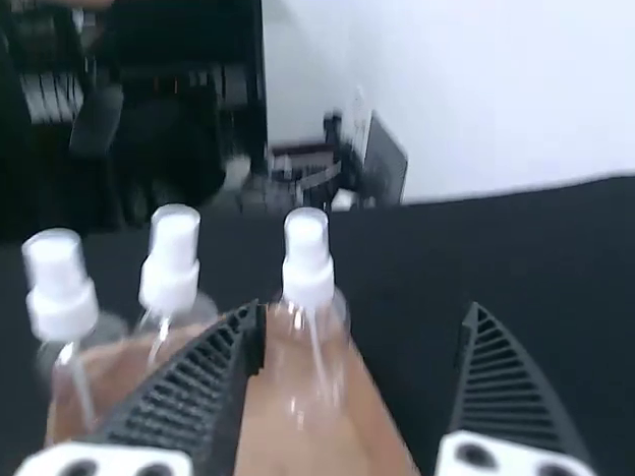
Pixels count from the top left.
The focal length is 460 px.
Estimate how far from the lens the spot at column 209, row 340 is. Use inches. ~4.3 inches
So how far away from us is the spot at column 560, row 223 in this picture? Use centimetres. ~40.3 centimetres
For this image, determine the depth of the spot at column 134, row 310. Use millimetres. ~308 millimetres
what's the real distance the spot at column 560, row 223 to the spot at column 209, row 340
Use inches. ~14.9 inches
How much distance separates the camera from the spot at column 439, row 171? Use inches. ~36.6 inches
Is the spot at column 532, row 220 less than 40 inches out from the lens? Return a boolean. True
